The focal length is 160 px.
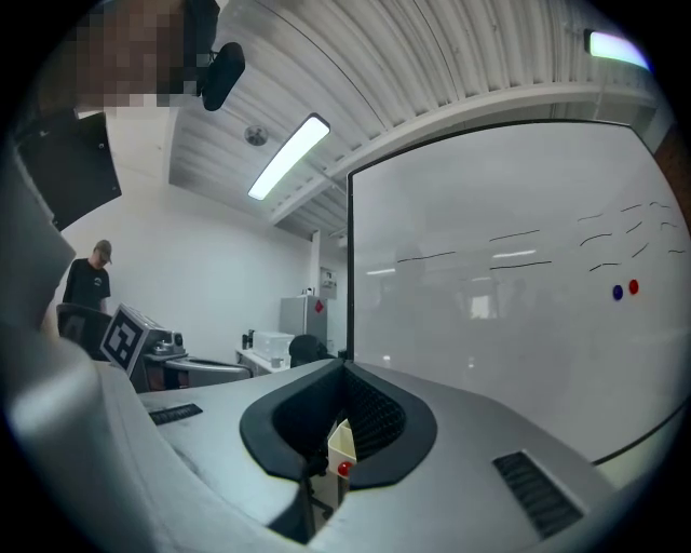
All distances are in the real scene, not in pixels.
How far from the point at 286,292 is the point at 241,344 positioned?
1133mm

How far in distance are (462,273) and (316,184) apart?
213.2 centimetres

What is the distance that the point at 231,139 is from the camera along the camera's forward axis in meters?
1.293

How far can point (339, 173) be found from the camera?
1743 millimetres

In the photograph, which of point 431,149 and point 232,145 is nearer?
point 431,149

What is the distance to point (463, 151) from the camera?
32.3 centimetres

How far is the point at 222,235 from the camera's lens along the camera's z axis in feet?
6.975

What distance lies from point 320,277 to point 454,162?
2.949m

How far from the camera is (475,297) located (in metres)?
0.268

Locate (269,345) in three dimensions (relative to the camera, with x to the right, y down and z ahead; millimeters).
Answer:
(-802, 740, 1563)

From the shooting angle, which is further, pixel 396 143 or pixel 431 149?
pixel 396 143

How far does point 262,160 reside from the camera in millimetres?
1662

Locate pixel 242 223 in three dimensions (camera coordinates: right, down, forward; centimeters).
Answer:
(-170.0, -86.6, 237.8)

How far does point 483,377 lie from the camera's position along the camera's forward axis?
22.3cm

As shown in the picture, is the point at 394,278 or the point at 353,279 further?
the point at 353,279

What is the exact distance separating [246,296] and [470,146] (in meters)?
2.798

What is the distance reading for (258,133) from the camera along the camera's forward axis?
101.6cm
